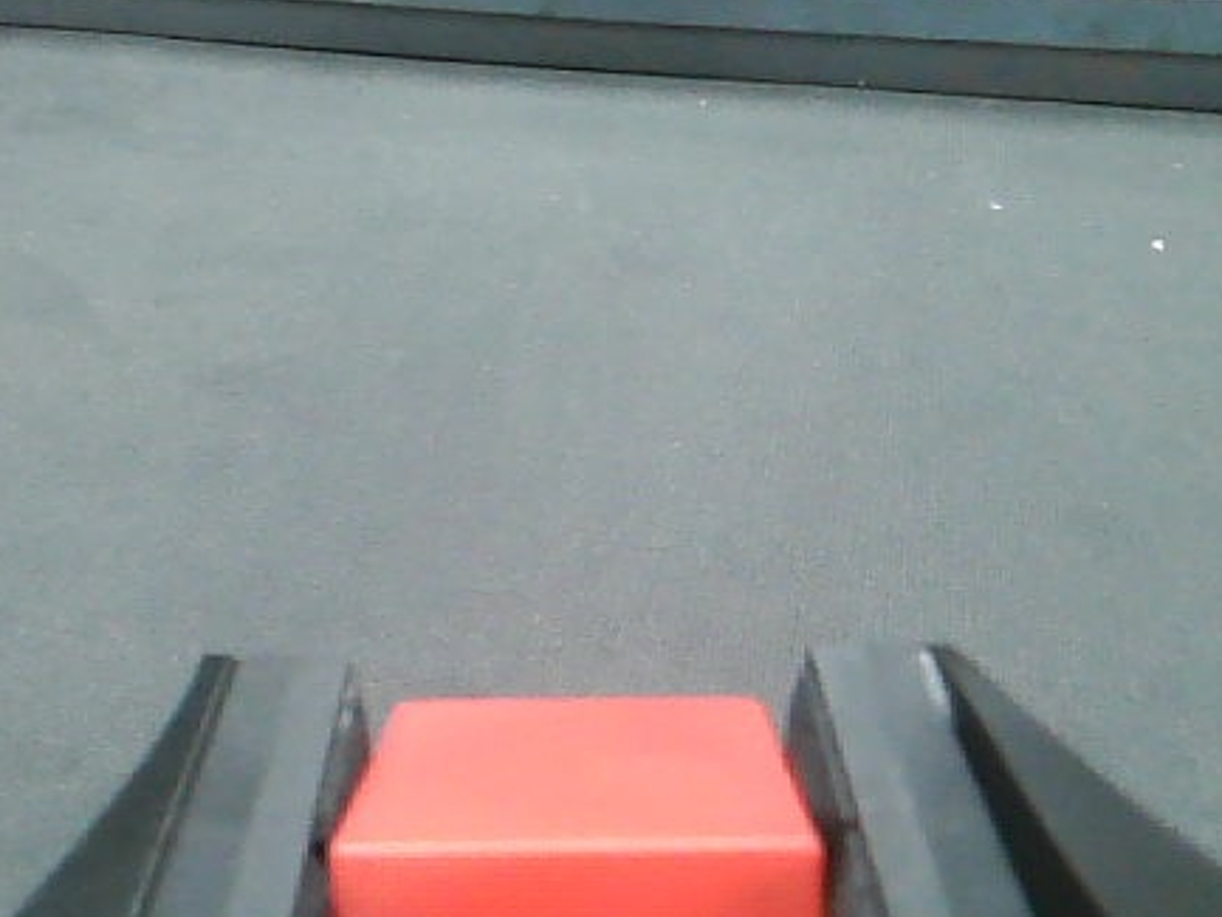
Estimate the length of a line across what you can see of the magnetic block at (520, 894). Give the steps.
True size ≈ 3.3 cm
Edge pixels: (334, 894), (819, 894)
Size in the image = 819 - 334 = 485 px
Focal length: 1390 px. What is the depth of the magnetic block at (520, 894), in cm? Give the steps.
Depth = focal length * true size / size in the image = 1390 * 3.3 / 485 = 9.5 cm
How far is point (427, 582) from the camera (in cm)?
56.6
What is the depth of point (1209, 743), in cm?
48.7
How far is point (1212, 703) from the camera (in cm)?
50.2
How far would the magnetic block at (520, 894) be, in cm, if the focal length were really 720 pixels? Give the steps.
Depth = focal length * true size / size in the image = 720 * 3.3 / 485 = 4.9 cm
